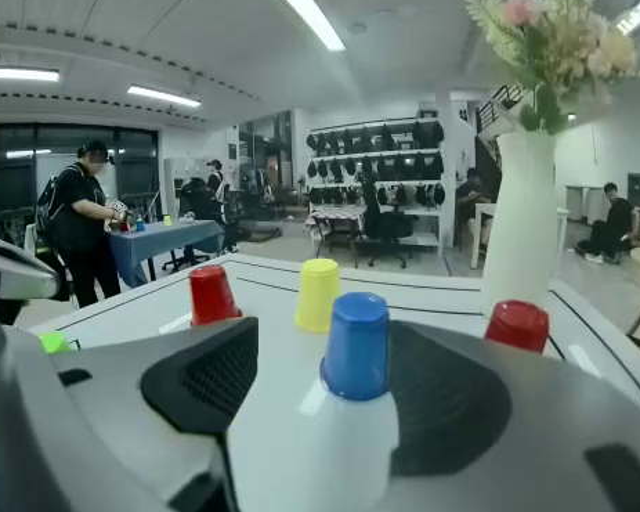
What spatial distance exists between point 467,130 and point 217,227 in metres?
5.298

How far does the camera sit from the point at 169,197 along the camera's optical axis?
12.670 ft

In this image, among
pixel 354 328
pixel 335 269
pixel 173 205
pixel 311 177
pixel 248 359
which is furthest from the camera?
pixel 173 205

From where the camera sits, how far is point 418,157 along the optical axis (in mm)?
2397

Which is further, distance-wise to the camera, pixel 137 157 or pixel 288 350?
pixel 137 157

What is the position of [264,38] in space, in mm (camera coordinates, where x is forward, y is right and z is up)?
(1646, -688, 2570)

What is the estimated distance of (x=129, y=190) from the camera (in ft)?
11.094

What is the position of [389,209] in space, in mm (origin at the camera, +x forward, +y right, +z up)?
(2804, 979, 637)

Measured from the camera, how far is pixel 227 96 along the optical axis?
3.050 metres

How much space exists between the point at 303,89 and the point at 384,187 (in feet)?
8.269

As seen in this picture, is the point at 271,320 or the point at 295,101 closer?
the point at 271,320

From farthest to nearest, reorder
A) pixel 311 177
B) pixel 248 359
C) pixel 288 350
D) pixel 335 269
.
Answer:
pixel 311 177 → pixel 335 269 → pixel 288 350 → pixel 248 359

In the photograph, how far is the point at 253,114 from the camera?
3.784 metres

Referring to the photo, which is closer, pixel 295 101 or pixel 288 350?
pixel 288 350

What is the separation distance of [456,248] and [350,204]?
5.782 feet

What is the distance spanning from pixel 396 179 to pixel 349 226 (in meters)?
0.931

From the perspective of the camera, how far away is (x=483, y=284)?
25.6cm

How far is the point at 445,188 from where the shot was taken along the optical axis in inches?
105.30

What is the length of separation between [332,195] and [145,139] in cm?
451.2

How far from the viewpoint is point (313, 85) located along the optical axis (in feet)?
9.825

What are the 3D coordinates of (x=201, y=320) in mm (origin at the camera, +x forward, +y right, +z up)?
(247, -150, -86)

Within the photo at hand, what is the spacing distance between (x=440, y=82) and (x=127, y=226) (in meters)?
4.312

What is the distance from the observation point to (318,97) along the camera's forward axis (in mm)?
3210
